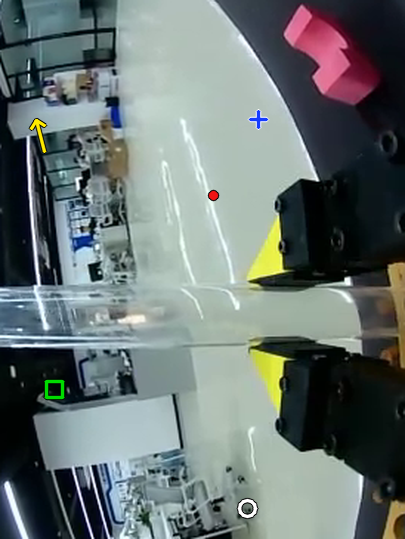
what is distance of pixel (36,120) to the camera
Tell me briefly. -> Roughly 4.92m from the viewpoint.
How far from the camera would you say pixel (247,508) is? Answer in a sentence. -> It's roughly 2.27m from the lens.
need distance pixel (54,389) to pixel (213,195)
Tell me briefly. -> About 4.40m.
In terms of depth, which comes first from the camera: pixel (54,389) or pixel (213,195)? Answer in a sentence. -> It's pixel (213,195).
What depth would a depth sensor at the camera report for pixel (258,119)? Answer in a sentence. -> It's 1.71m away.
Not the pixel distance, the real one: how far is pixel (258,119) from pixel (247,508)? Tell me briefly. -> Roughly 3.13m.
